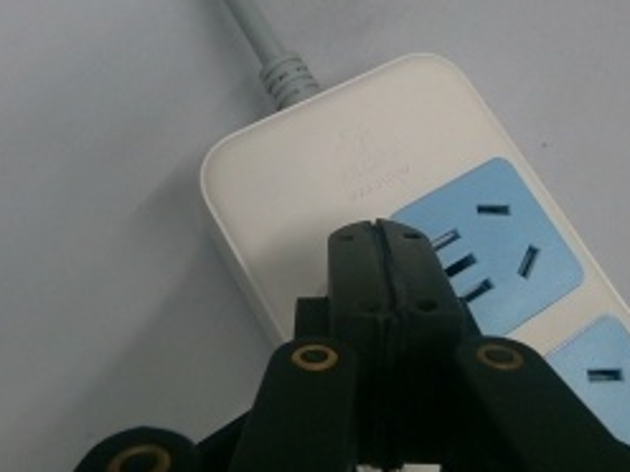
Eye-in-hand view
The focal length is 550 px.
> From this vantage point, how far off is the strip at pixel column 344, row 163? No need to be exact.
Roughly 0.12 m.
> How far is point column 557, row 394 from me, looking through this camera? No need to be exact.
Roughly 0.06 m.
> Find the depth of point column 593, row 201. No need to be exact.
Roughly 0.16 m.
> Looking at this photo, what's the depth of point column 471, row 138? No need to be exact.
Roughly 0.13 m.
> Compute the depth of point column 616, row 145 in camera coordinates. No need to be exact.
Roughly 0.17 m.
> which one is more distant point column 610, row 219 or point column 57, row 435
Point column 610, row 219.
